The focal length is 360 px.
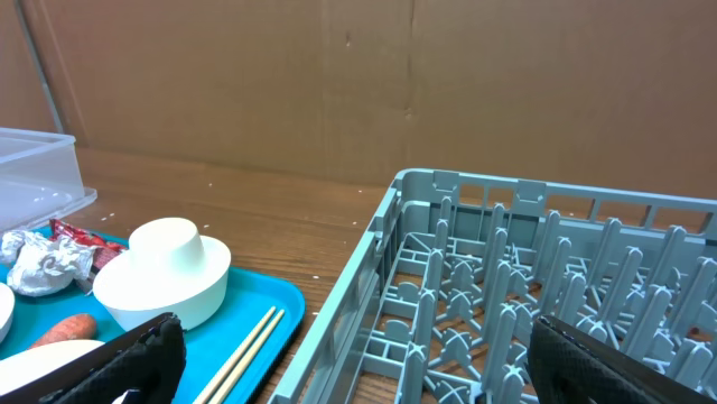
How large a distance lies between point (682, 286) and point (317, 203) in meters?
0.450

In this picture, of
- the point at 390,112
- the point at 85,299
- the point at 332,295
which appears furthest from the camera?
the point at 390,112

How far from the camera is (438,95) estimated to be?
1.821 ft

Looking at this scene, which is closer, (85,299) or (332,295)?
(332,295)

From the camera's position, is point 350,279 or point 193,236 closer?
point 350,279

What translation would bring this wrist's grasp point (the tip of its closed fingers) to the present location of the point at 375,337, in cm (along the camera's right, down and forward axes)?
(1.8, 8.3, 21.8)

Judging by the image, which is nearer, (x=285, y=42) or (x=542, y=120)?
(x=542, y=120)

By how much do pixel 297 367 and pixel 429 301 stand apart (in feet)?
0.348

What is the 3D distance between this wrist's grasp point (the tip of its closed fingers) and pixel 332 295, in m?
0.148

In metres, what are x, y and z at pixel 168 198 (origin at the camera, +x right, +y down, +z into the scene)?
(-0.312, -0.004, 0.605)

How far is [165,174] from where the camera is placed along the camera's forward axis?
0.705 meters

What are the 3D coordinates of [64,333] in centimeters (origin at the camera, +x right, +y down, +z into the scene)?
(-24.4, 11.2, 30.2)

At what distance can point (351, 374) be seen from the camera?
266 mm

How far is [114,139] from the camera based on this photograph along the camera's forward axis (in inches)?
32.05

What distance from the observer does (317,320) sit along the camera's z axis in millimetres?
219

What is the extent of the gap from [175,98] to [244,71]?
177 mm

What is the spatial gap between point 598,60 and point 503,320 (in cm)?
42.2

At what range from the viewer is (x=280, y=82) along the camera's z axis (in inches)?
24.77

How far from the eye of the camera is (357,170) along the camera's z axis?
2.129 feet

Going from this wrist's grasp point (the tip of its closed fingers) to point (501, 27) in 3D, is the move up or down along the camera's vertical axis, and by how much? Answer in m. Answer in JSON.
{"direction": "up", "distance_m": 0.271}

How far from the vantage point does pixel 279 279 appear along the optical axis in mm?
384

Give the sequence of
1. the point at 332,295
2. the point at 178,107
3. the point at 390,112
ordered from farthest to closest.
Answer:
the point at 178,107 → the point at 390,112 → the point at 332,295

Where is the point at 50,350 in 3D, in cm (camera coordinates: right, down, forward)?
(-22.2, 10.9, 26.2)

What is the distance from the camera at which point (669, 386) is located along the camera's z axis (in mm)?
60

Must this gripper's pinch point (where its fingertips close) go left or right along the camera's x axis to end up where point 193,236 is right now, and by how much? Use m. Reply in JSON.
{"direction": "left", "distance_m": 0.150}

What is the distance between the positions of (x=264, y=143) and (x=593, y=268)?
1.816 feet

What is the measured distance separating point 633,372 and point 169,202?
636mm
